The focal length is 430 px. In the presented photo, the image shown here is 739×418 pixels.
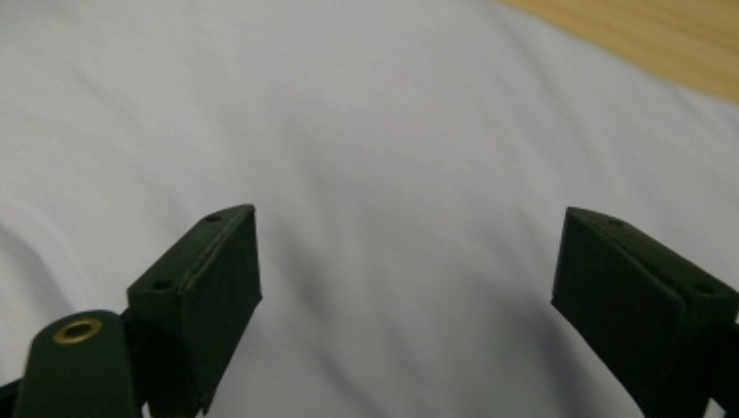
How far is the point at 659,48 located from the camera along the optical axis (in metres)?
0.181

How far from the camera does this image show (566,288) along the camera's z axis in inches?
3.63

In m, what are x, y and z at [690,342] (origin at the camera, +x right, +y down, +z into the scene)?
(0.049, 0.020, 0.065)

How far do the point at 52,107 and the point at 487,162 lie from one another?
155 mm

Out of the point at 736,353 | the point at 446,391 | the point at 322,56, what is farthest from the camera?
the point at 322,56

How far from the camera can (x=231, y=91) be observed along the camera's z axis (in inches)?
6.17

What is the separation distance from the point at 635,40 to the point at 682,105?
0.126 ft

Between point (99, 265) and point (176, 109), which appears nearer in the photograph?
point (99, 265)

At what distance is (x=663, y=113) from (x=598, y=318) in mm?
120

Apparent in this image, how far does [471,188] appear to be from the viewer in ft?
0.466

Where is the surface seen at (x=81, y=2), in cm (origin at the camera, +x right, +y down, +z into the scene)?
(-12.2, -8.8, 17.9)

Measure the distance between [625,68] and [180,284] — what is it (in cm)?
18.7

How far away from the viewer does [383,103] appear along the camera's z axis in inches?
6.22

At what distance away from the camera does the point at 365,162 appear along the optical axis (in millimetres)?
144

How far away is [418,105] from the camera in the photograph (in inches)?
6.25

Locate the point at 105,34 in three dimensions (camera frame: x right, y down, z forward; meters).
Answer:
(-0.106, -0.070, 0.170)

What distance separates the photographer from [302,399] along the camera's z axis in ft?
0.355

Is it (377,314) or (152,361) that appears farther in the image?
(377,314)

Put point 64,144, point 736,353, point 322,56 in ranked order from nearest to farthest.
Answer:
point 736,353, point 64,144, point 322,56

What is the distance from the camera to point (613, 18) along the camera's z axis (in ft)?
0.626

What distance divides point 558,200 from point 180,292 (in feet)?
0.394

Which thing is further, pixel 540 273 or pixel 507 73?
pixel 507 73

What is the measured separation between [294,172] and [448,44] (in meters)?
0.089
